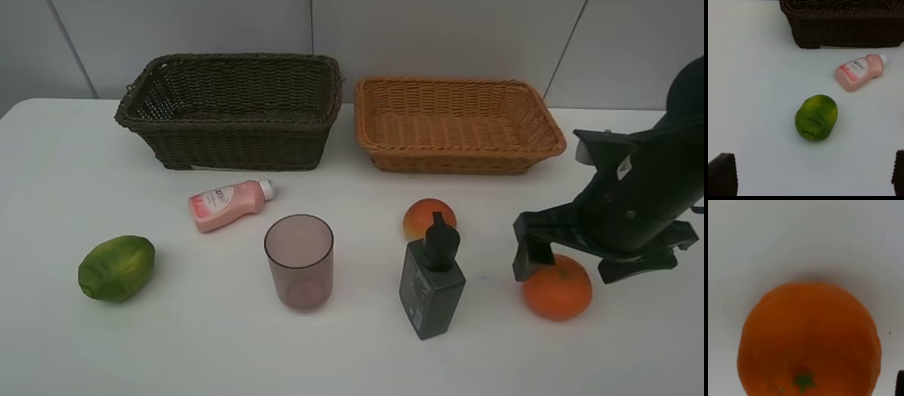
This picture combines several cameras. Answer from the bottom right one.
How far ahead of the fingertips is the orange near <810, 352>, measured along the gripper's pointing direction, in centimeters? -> About 1.5 cm
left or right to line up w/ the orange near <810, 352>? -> Right
